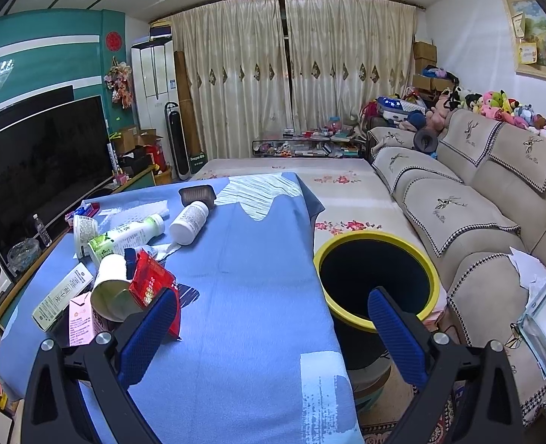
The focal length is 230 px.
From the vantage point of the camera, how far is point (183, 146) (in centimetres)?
240.5

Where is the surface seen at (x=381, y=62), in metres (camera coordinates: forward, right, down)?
(2.042, 1.295, -1.900)

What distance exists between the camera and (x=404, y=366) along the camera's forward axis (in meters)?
0.063

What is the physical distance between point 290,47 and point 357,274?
2753mm

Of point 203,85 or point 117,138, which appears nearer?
point 117,138

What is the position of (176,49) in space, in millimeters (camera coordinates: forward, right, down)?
(2124, -1206, -2188)

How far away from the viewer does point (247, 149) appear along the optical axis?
2.852 meters

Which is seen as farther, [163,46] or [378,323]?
[163,46]

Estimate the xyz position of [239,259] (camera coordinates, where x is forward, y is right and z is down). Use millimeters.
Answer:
(341, -50, 55)

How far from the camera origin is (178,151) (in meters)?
2.377

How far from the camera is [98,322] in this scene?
0.201 meters

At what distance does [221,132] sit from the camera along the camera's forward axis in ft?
9.058

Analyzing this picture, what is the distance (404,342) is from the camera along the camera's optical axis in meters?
0.068

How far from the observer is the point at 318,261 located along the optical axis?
384 millimetres

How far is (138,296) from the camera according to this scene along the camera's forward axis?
0.205 metres

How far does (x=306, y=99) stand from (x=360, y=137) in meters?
0.815

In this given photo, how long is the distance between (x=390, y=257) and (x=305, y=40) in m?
2.761

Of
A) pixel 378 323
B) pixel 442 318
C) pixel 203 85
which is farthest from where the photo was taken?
pixel 203 85

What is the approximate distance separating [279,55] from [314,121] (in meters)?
0.964

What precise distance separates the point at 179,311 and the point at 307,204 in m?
0.429

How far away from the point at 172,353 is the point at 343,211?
137.0cm

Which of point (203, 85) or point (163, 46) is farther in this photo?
point (203, 85)

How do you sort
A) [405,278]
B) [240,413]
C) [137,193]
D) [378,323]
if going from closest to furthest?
[378,323] < [240,413] < [405,278] < [137,193]
